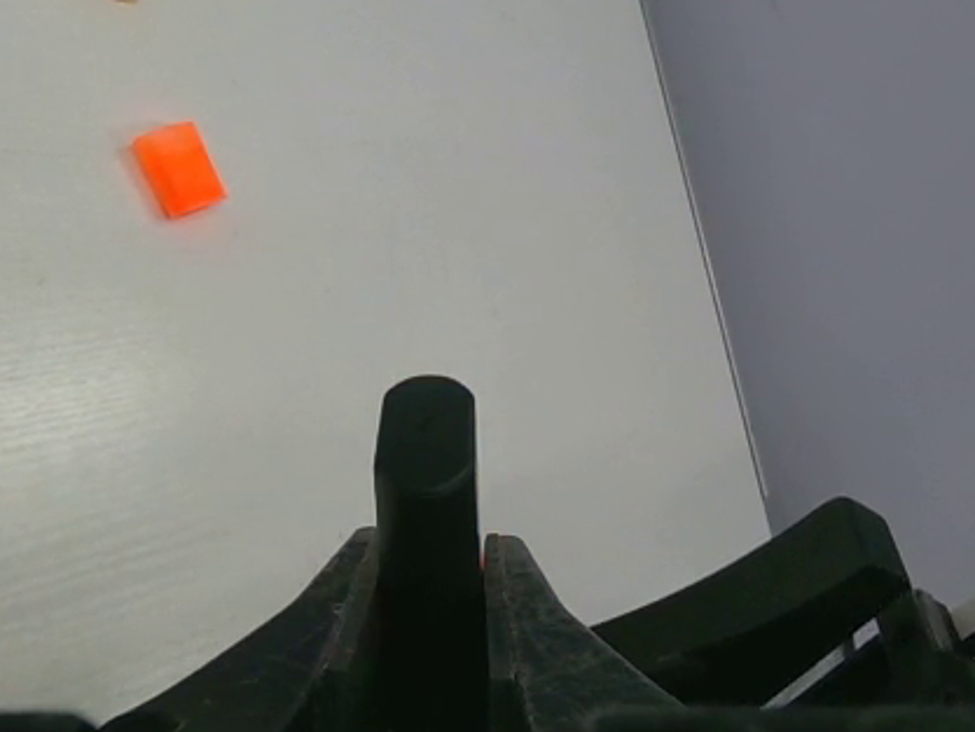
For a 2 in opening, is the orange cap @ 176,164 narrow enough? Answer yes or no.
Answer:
yes
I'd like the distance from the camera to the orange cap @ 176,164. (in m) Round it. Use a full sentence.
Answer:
From where the picture was taken, the orange cap @ 176,164 is about 0.33 m away.
